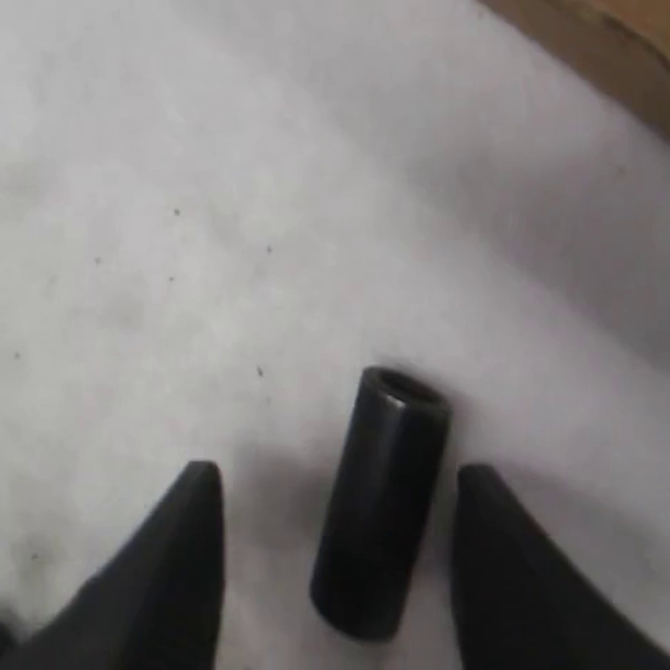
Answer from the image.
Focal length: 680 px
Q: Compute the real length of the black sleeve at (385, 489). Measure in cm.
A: 4.4 cm end to end.
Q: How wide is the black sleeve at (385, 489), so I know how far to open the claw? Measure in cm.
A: 1.6 cm wide.
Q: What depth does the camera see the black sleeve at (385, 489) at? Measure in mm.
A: 111 mm, roughly.
